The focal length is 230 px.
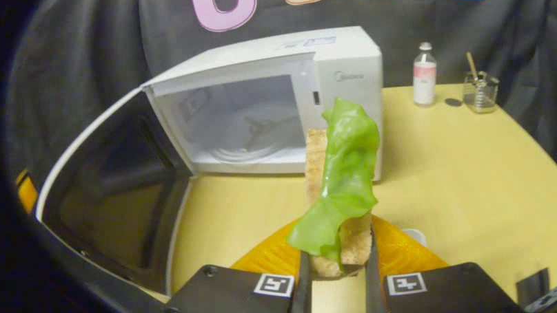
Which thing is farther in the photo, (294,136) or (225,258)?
(294,136)

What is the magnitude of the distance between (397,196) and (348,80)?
0.237 m

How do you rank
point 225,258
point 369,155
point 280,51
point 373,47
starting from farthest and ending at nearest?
point 225,258 > point 280,51 > point 373,47 > point 369,155

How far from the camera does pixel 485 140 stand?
33.1cm

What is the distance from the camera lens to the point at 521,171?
0.236 m

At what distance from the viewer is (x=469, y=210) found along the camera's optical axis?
0.827 feet

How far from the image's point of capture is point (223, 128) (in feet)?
1.628

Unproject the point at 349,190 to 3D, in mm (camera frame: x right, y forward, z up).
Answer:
(34, 105, -20)

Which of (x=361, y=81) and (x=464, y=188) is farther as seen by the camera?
(x=464, y=188)

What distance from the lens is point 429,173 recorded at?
1.113 feet

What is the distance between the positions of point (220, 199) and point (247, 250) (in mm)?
143

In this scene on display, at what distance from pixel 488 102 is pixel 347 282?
596mm

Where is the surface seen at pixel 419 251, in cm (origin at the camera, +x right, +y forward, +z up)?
(6.4, 8.4, -5.7)

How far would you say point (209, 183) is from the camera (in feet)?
1.606

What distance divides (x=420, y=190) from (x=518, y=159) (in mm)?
261

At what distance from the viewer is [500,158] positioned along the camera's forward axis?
28.3cm

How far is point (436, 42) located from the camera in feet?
1.416

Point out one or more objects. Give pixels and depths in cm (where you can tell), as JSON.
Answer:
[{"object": "bottle", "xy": [424, 73], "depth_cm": 42.3}, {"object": "open door", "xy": [102, 182]}, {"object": "sandwich", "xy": [343, 176], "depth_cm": 10.7}, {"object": "glass jar", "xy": [480, 92]}]
